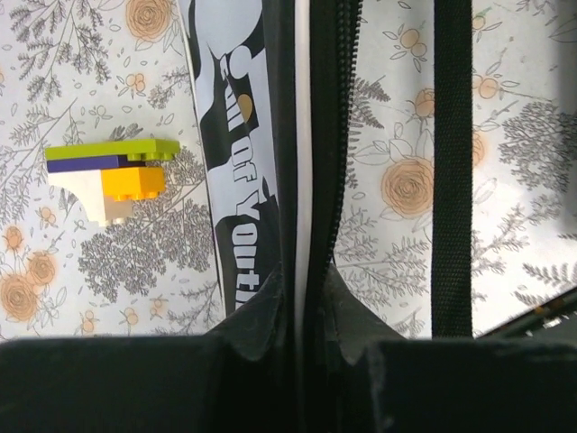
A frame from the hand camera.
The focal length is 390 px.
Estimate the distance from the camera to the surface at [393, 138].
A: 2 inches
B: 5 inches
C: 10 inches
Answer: C
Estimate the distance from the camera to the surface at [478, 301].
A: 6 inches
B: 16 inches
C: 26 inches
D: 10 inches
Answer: D
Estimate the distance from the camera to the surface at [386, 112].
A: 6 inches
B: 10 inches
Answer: B
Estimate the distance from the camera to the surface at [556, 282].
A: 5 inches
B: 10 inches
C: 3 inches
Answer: B
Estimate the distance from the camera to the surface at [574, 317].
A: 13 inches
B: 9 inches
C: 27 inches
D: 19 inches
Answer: B
